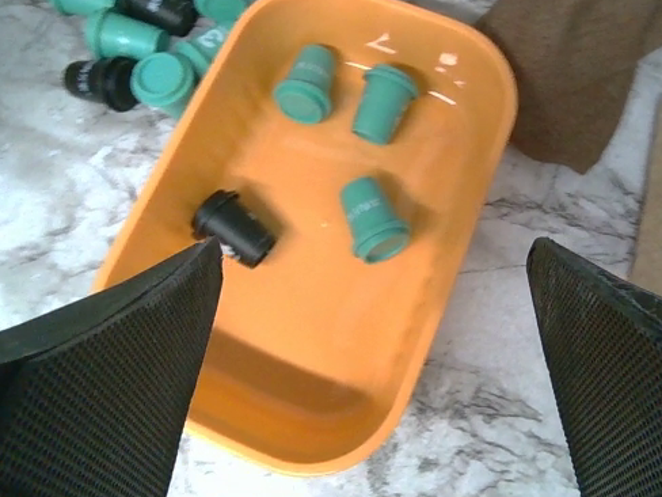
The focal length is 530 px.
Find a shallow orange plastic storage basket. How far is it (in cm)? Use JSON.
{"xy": [318, 348], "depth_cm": 30.9}
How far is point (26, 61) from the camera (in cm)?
37.3
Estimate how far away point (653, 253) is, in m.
0.31
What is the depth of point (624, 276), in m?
0.32
